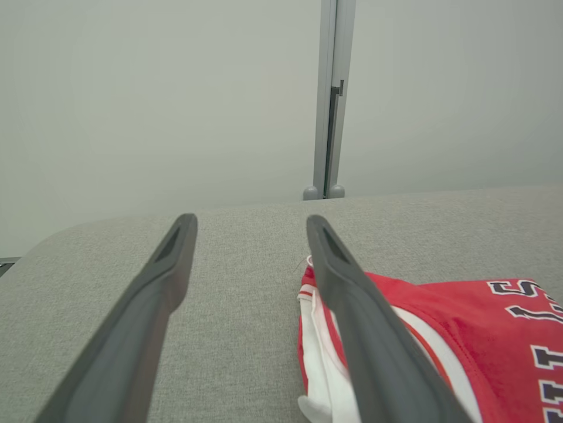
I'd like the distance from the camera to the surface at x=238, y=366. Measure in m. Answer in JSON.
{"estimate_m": 0.221}
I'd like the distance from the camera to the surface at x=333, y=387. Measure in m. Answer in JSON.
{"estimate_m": 0.177}
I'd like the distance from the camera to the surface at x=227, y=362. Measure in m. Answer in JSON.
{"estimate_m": 0.223}
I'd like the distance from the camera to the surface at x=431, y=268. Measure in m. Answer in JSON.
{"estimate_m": 0.306}
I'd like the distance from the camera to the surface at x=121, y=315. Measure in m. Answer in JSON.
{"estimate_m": 0.060}
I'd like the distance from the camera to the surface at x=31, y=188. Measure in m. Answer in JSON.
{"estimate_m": 0.717}
